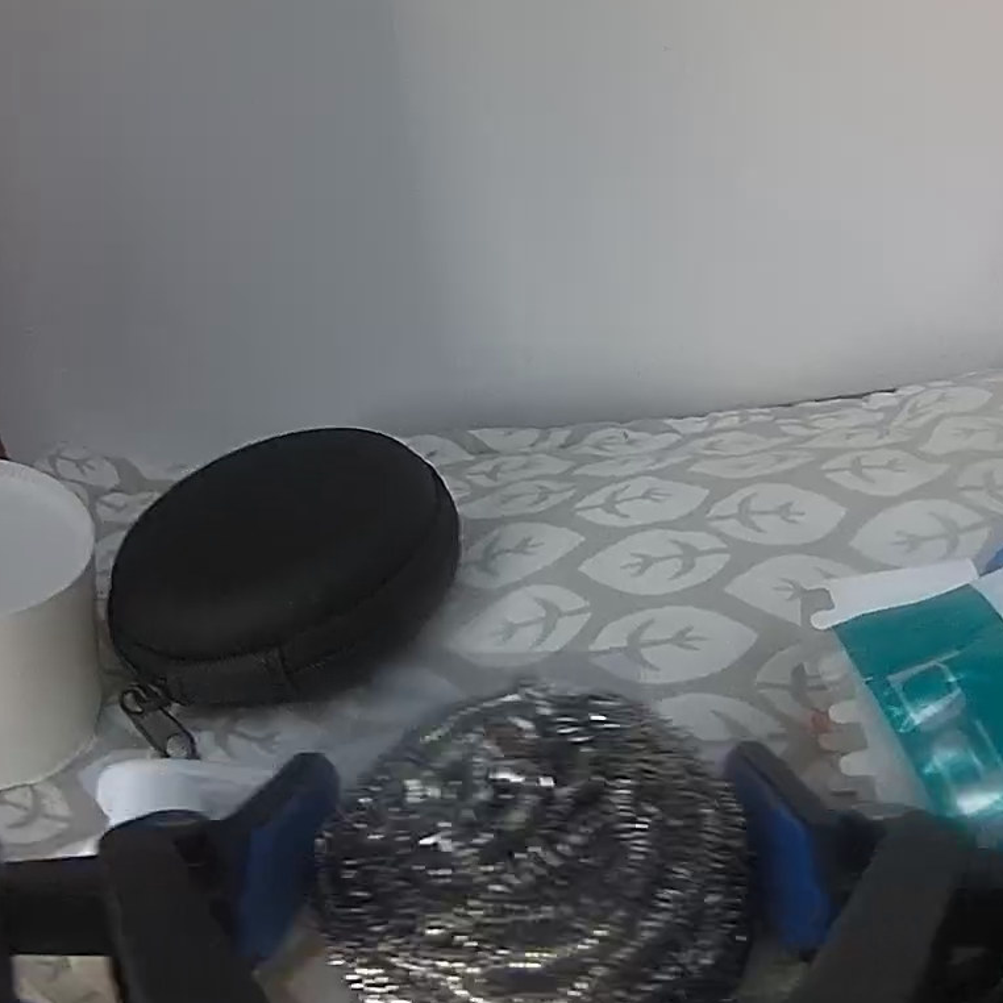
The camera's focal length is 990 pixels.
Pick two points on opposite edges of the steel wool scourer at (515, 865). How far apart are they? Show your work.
Real span ≈ 5.3 cm
Endpoints: (316, 865), (752, 865)
Span in pixels = 752 - 316 = 436 px
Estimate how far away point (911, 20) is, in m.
0.212
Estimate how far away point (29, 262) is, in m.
0.223
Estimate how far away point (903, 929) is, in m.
0.075
